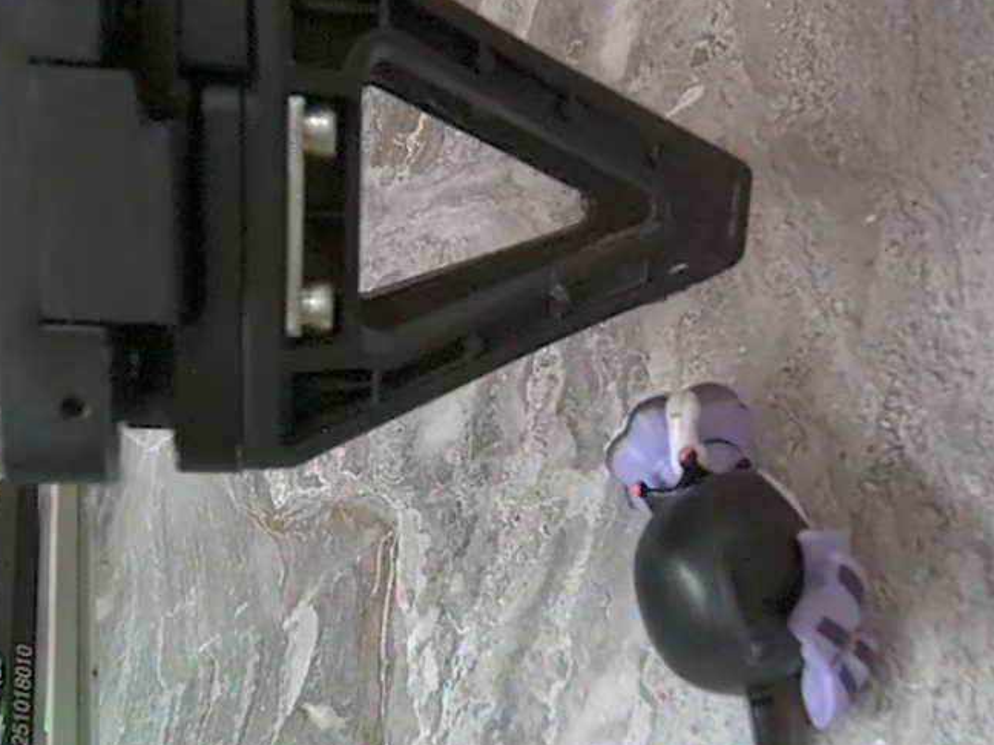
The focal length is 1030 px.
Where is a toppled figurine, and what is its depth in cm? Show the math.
Position in the image: (744, 578)
Endpoints: (635, 407), (832, 721)
Span in pixels = sqrt((832 - 635)^2 + (721 - 407)^2) = 371 px
Physical span: about 6.0 cm
Depth = focal length * physical span / span in pixels = 1030 * 6.0 / 371 = 16.7 cm
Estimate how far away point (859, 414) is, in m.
0.19
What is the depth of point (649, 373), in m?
0.23
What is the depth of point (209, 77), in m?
0.12
